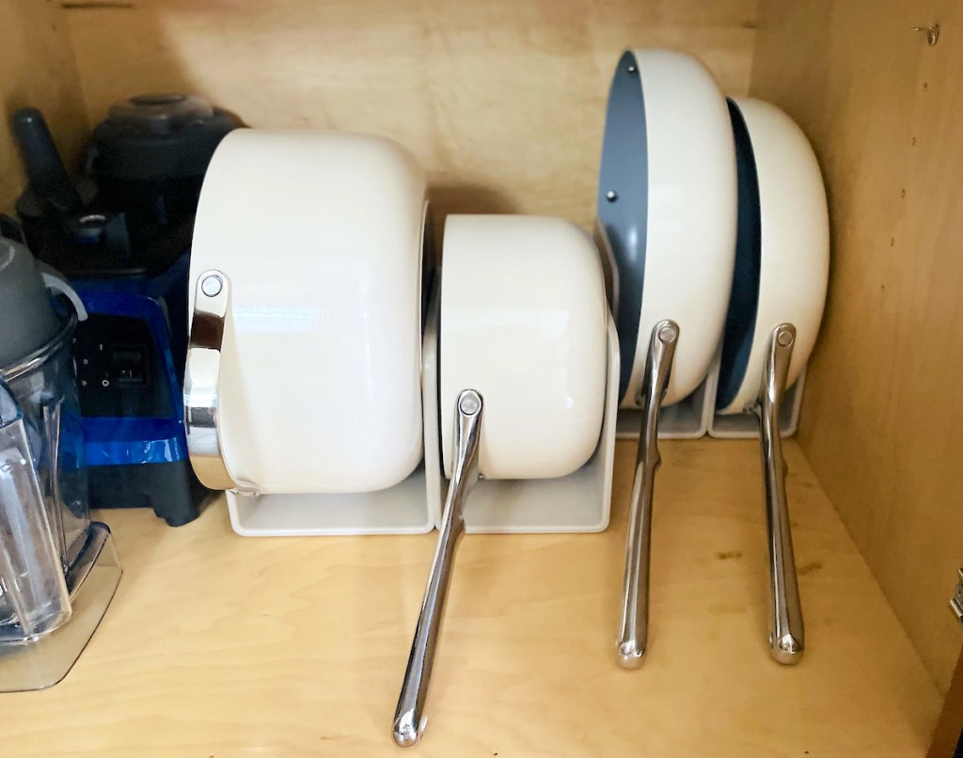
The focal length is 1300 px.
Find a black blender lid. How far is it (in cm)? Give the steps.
Pixel: (158, 136)
Edges: (88, 152), (233, 121)
Size in the image = √((233 − 88)² + (152 − 121)²) = 148 px
Actual size ≈ 12.1 cm
Distance = focal length × actual size / size in the image = 1300 × 12.1 / 148 = 106.3 cm
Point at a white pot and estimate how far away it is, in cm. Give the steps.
Pixel: (316, 309)
Edges: (305, 133), (327, 491)
Size in the image = √((327 − 305)² + (491 − 133)²) = 359 px
Actual size ≈ 23.8 cm
Distance = focal length × actual size / size in the image = 1300 × 23.8 / 359 = 86.2 cm
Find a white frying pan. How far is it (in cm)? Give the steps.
Pixel: (665, 262)
Edges: (640, 662), (674, 55)
Size in the image = √((674 − 640)² + (662 − 55)²) = 608 px
Actual size ≈ 43.6 cm
Distance = focal length × actual size / size in the image = 1300 × 43.6 / 608 = 93.2 cm
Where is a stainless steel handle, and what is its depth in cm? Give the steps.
Pixel: (440, 571)
Edges: (405, 745), (475, 392)
Size in the image = √((475 − 405)² + (745 − 392)²) = 360 px
Actual size ≈ 22.9 cm
Distance = focal length × actual size / size in the image = 1300 × 22.9 / 360 = 82.7 cm
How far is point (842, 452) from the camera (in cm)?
95.9
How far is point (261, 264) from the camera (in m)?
0.85
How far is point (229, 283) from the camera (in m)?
0.84
